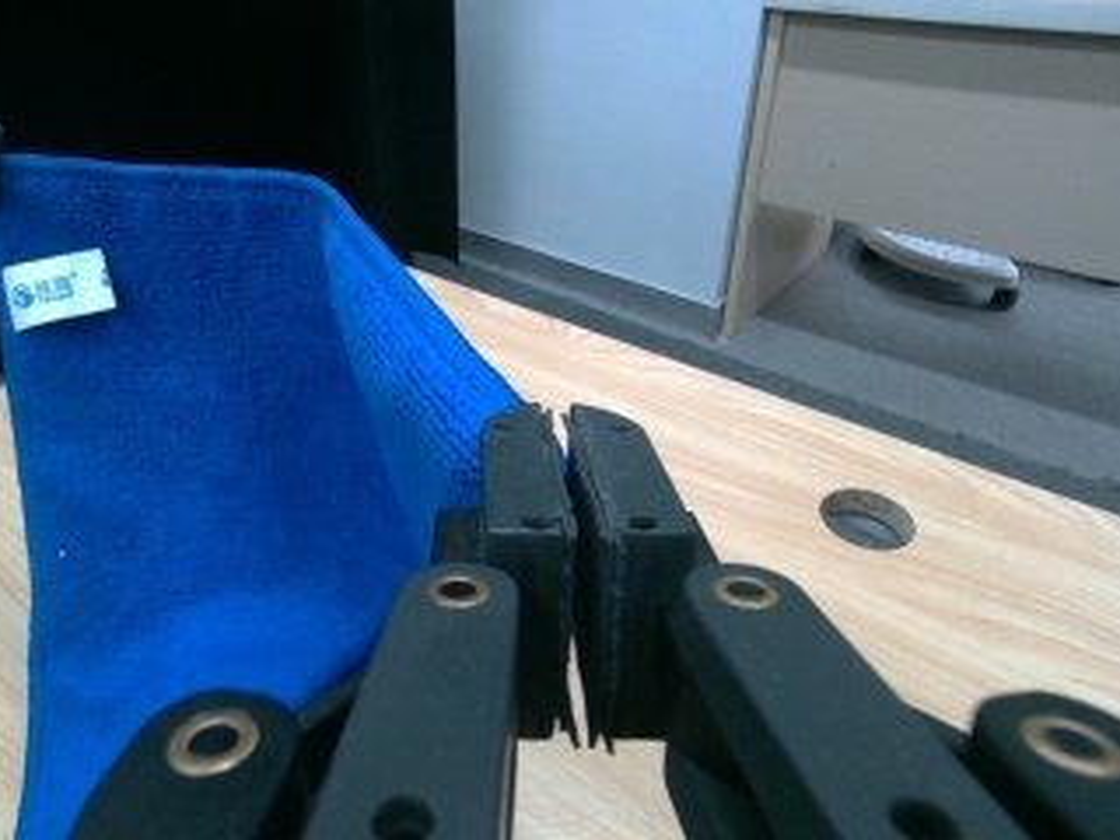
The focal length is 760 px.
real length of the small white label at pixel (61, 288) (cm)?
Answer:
approx. 3.3 centimetres
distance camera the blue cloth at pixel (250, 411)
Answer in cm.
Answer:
approx. 26.9 centimetres
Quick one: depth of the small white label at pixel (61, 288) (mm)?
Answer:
approx. 251 millimetres
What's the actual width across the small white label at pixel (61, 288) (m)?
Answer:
approx. 0.019 metres
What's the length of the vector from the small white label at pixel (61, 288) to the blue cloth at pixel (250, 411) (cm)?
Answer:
approx. 7.2 centimetres
